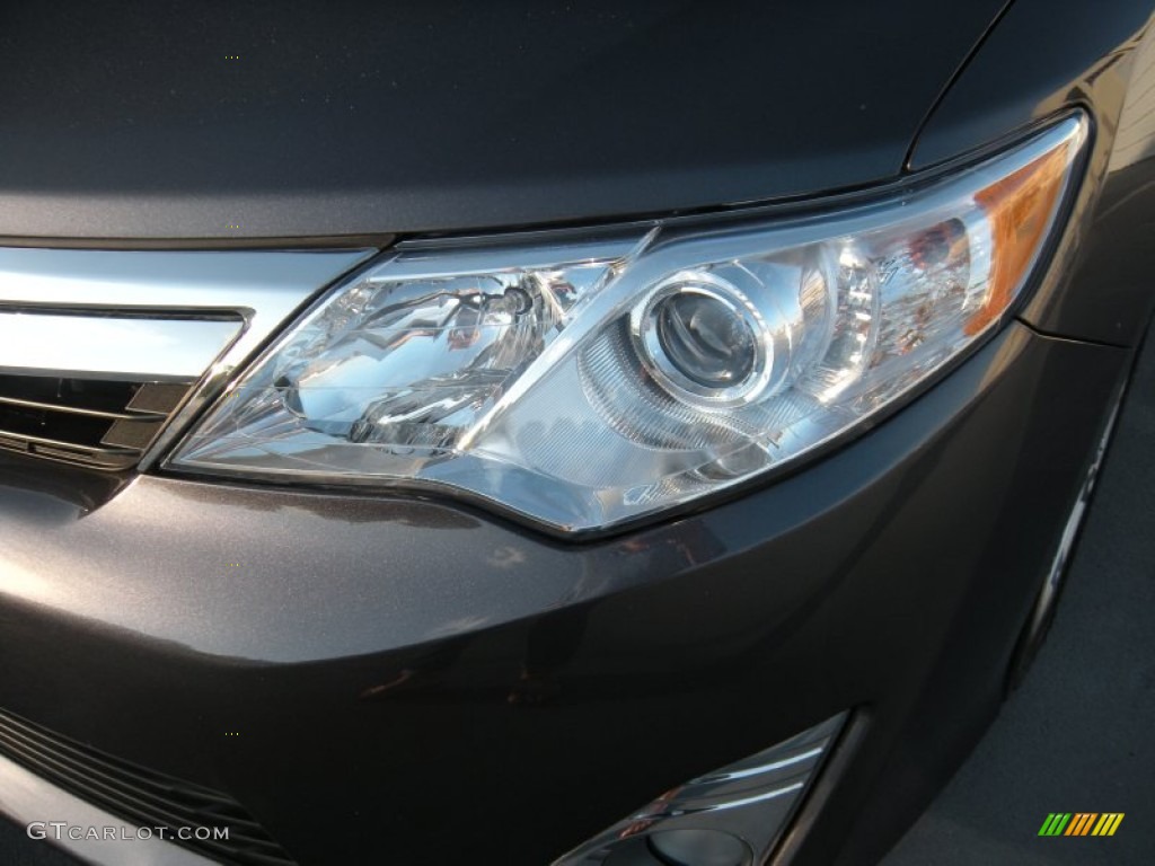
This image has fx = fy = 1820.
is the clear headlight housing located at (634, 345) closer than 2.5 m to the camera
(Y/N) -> Y
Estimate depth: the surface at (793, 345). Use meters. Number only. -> 1.198
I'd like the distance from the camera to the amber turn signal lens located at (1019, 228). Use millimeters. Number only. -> 1224
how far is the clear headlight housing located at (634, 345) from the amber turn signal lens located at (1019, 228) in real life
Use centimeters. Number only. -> 27.2
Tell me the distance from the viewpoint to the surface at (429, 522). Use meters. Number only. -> 1.201
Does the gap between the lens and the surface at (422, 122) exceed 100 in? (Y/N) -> N
